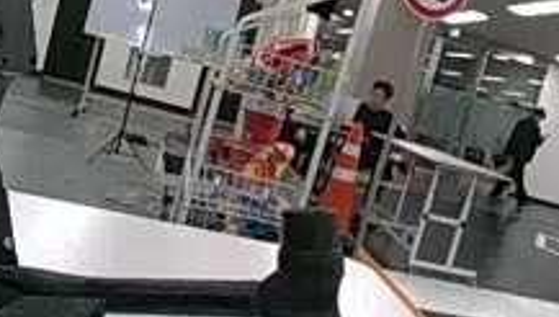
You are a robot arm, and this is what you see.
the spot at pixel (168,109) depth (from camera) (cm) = 635.4
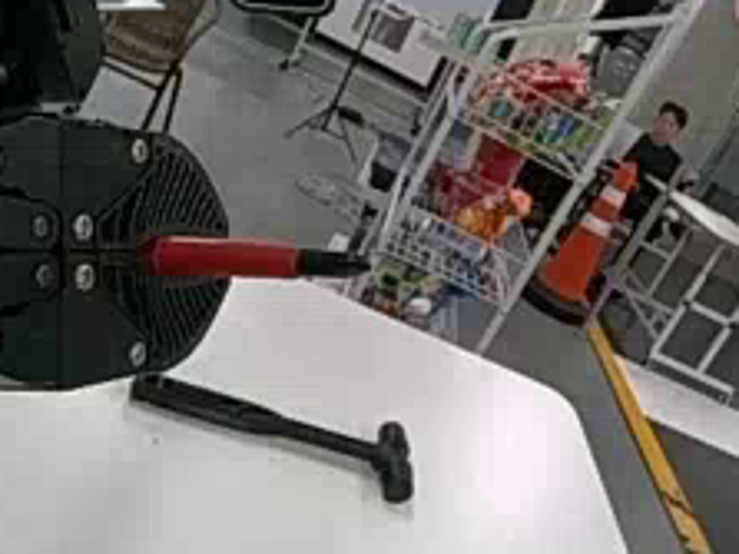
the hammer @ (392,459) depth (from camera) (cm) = 53.8
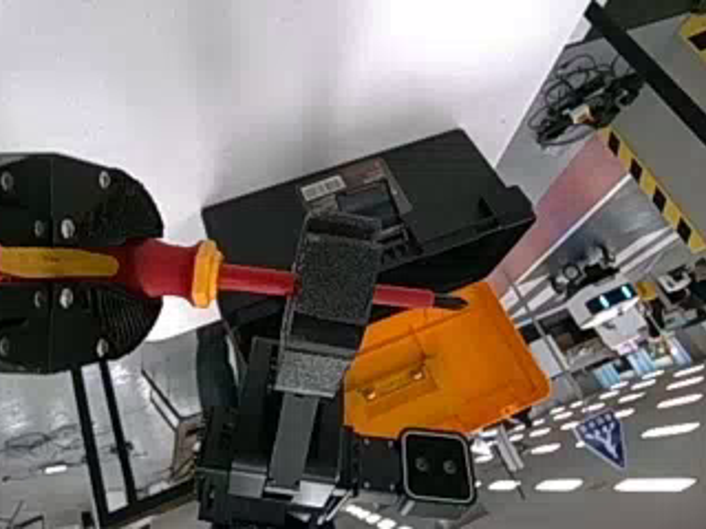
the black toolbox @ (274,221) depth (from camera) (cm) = 50.9
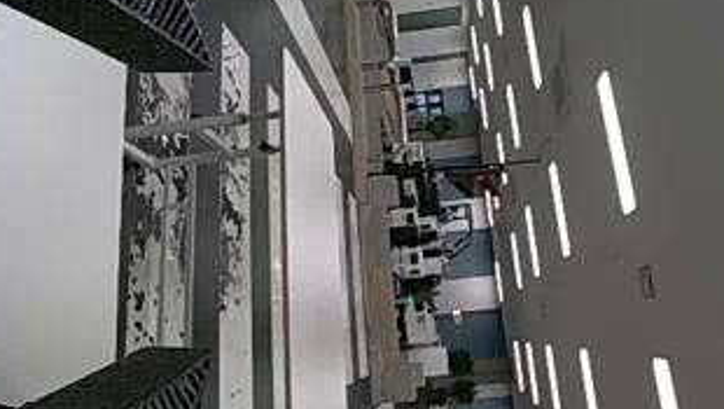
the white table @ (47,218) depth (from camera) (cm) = 52.1
